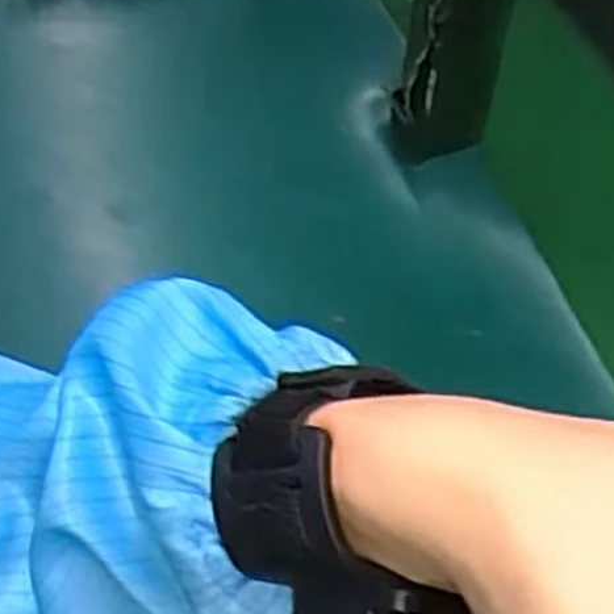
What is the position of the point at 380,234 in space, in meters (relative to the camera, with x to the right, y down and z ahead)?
(0.042, -0.042, 0.594)

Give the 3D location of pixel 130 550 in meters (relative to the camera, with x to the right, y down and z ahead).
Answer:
(-0.045, 0.062, 0.263)

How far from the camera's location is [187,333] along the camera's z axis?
272 mm

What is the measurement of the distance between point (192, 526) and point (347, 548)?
4.0 centimetres

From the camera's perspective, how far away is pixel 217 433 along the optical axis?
0.248m

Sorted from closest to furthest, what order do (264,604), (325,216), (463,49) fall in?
(264,604)
(463,49)
(325,216)

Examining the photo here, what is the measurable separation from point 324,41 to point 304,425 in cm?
50.5

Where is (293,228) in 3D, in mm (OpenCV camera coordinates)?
(-8, -47, 615)

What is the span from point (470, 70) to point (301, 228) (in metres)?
0.137

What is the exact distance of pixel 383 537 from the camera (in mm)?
212

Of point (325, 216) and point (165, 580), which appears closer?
point (165, 580)

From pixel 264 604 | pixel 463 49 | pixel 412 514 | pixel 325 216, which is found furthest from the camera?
pixel 325 216

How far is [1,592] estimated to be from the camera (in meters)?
0.284

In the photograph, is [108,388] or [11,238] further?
[11,238]

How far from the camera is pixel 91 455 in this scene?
26.6 cm

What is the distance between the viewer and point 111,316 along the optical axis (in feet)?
0.890

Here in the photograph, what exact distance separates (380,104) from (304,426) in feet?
1.471

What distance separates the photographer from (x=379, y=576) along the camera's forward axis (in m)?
0.228

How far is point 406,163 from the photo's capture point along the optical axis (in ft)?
1.956

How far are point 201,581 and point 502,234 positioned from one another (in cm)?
36.7

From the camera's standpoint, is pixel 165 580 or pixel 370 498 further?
pixel 165 580

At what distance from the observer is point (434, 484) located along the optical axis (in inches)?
7.97

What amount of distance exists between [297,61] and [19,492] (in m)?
0.455
